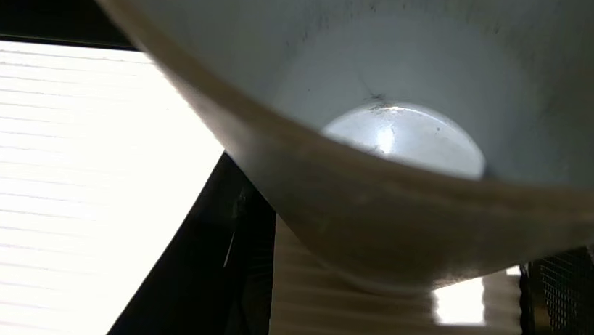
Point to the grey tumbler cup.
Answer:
[450,65]

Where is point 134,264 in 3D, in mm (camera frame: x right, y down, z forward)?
(-44, 27, 140)

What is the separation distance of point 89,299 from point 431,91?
0.367 feet

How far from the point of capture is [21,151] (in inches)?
6.26

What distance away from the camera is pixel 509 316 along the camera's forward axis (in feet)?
0.396

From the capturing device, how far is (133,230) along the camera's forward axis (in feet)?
0.471

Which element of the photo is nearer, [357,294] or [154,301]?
[154,301]

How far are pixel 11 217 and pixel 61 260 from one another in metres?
0.022

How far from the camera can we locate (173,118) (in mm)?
157

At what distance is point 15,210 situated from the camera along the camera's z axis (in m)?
0.151

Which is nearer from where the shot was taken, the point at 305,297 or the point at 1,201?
the point at 305,297

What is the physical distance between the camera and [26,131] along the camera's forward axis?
6.37 inches

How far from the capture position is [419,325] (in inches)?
4.84

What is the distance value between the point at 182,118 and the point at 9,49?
71mm

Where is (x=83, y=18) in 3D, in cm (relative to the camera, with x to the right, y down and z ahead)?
(-7.5, -5.3, 17.8)

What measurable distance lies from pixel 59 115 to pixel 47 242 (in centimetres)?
4.2

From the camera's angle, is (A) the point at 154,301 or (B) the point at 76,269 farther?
(B) the point at 76,269

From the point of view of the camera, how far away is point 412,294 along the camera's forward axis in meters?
0.123
